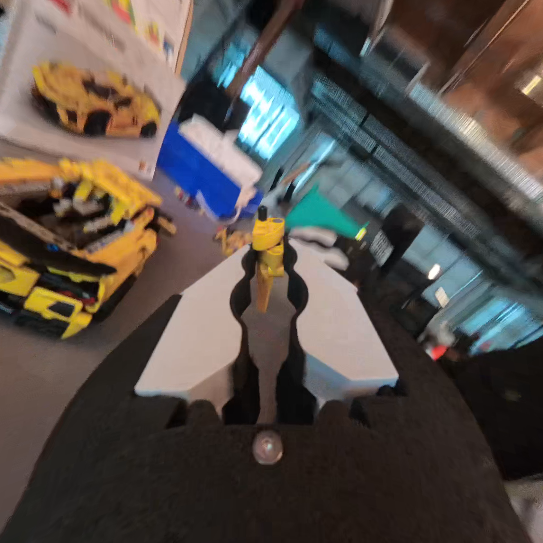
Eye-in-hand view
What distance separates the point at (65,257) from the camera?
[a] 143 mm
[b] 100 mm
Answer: a
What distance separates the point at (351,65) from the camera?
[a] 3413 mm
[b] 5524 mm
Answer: a
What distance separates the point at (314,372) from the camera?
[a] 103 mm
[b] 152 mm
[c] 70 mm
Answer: c
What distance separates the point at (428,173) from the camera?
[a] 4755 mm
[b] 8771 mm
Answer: a
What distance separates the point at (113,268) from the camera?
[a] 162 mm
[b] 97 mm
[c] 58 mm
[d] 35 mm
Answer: a
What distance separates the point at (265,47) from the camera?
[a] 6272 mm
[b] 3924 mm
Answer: b
